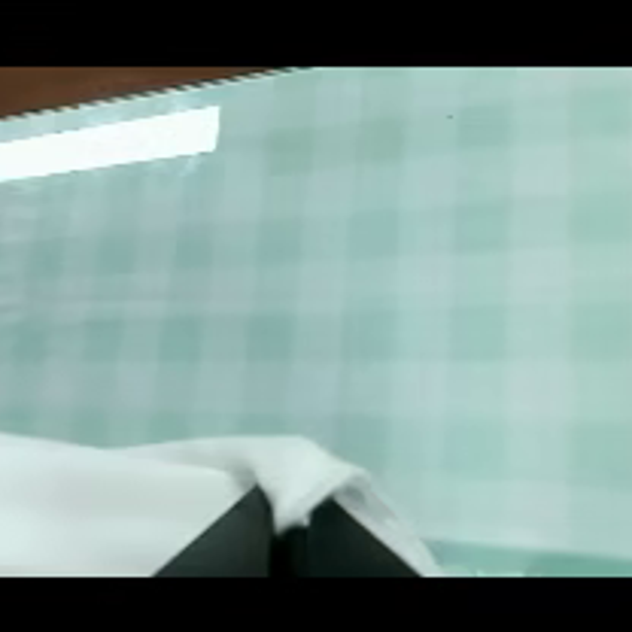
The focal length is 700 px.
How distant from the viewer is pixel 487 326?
42.3 cm

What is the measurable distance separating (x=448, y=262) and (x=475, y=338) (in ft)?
0.174

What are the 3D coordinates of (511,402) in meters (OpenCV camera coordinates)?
(0.112, 0.050, 0.405)

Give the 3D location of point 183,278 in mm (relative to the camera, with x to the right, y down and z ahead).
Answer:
(-96, -27, 501)

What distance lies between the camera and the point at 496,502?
0.389 metres

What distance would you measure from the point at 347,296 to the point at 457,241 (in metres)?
0.076

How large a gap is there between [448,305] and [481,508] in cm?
12.4

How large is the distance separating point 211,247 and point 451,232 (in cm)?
16.9

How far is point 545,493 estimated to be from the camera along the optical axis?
1.257 feet

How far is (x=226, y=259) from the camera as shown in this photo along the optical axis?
495mm

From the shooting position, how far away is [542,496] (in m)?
0.383

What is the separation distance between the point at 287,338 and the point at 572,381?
176mm

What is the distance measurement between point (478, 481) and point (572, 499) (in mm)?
49

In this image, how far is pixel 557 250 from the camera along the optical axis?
42.6 centimetres

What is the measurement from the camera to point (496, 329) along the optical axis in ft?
1.382

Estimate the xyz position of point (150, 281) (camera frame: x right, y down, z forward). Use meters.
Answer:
(-0.122, -0.026, 0.510)

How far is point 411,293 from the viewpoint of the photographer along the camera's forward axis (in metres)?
0.445

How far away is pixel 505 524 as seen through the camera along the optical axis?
0.384 m
